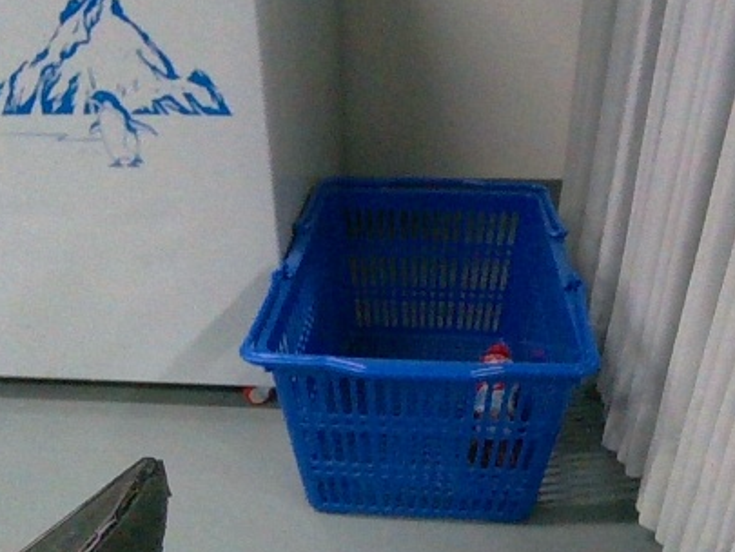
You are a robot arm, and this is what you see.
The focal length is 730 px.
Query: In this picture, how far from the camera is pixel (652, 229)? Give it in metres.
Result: 0.713 m.
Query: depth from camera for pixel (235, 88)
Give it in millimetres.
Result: 726 mm.
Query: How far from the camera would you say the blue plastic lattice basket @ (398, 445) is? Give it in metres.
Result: 0.738 m.
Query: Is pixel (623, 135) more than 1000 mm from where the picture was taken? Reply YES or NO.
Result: NO.
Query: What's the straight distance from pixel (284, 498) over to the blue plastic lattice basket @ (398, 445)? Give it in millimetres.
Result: 169 mm.
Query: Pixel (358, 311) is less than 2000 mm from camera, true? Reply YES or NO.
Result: YES.
